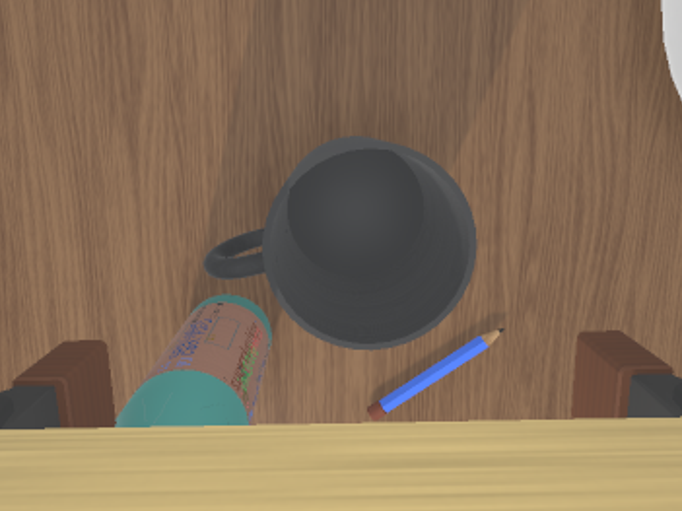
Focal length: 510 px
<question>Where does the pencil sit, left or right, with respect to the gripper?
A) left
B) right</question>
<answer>B</answer>
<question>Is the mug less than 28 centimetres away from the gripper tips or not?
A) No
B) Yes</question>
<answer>B</answer>
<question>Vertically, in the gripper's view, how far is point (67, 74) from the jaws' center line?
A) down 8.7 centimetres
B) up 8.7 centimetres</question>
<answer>B</answer>
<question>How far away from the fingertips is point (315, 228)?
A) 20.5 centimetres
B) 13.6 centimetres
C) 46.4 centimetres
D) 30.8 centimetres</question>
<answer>A</answer>
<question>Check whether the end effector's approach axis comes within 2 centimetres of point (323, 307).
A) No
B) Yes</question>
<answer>A</answer>
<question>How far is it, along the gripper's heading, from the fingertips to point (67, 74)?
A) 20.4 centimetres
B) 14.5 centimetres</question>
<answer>A</answer>
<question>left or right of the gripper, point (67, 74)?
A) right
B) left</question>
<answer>B</answer>
